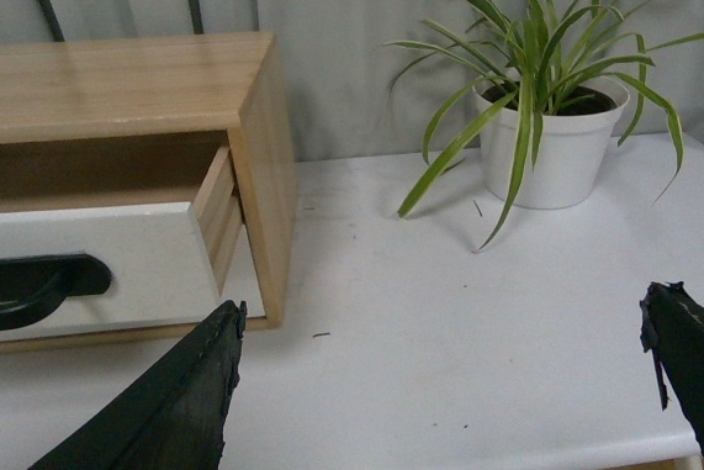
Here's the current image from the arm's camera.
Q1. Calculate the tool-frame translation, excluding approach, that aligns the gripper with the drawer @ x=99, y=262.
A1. left: 0.164 m, down: 0.098 m

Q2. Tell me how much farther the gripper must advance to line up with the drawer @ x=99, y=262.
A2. approximately 0.136 m

